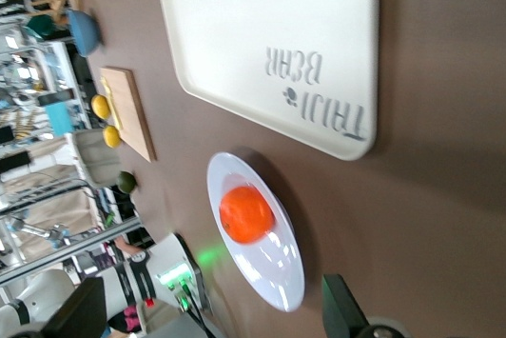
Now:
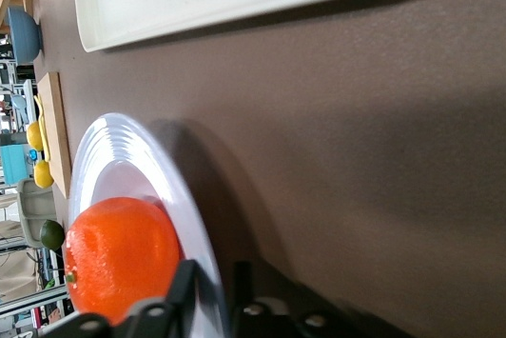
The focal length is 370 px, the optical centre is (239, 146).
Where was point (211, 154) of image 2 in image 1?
[285, 172]
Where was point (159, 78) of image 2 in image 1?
[249, 127]
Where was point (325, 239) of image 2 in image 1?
[335, 212]
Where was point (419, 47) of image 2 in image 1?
[358, 168]
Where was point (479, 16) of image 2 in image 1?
[369, 168]
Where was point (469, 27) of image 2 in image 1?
[368, 169]
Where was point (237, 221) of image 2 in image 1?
[300, 200]
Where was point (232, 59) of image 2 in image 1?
[295, 141]
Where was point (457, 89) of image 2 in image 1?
[366, 182]
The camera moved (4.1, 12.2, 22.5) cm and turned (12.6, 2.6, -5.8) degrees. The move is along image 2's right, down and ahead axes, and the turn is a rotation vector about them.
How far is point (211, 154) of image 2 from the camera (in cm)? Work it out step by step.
Same point in image 1: (285, 172)
Lens distortion: small
Without the rotation = (285, 172) rotated by (-12.6, -2.6, 5.8) degrees = (262, 260)
Shift in y = 260 - 154 = 106 px
Pixels from centre = 260 - 146 = 114 px
Depth = (focal length · move down - pixels from centre · move ahead) / shift = (370 · 12.2 - 114 · 22.5) / 106 = (4514 - 2565) / 106 = 1949 / 106 = 18.4 cm
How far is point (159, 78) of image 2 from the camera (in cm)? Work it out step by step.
Same point in image 1: (249, 127)
Lens distortion: small
Without the rotation = (249, 127) rotated by (-12.6, -2.6, 5.8) degrees = (230, 209)
Shift in y = 209 - 78 = 131 px
Pixels from centre = 209 - 146 = 63 px
Depth = (focal length · move down - pixels from centre · move ahead) / shift = (370 · 12.2 - 63 · 22.5) / 131 = (4514 - 1417.5) / 131 = 3096.5 / 131 = 23.6 cm
